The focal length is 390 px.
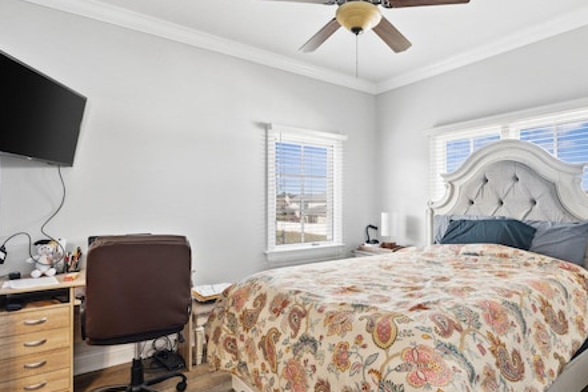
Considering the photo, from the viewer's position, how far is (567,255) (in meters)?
2.63

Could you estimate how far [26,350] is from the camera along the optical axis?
2.44m

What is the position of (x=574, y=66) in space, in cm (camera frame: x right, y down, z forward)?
(231, -107, 302)

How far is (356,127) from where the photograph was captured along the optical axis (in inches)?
187

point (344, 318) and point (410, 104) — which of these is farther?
point (410, 104)

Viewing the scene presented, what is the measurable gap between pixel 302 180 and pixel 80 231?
2.13m

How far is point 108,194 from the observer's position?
10.6 feet

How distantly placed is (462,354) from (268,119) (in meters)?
3.14

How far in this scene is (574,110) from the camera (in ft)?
9.76

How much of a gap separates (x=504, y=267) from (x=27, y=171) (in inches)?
132

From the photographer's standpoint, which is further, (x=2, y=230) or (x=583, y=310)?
(x=2, y=230)

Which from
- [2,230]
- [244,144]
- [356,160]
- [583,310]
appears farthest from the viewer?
[356,160]

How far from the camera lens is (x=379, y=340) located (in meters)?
1.45

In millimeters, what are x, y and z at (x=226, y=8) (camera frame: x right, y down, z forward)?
(-511, -1456, 3187)

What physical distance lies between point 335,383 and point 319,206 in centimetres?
301

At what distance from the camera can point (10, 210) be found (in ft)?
9.49

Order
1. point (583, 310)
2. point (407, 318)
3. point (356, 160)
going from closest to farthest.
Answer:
1. point (407, 318)
2. point (583, 310)
3. point (356, 160)

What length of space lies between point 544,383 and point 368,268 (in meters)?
1.22

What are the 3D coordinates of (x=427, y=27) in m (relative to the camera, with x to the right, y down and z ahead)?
(1.16, -1.45, 3.31)

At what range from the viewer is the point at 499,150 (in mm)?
3325

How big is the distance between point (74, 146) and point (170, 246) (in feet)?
4.25

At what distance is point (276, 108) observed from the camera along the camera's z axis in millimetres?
4124

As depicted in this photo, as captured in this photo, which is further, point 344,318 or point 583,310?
point 583,310
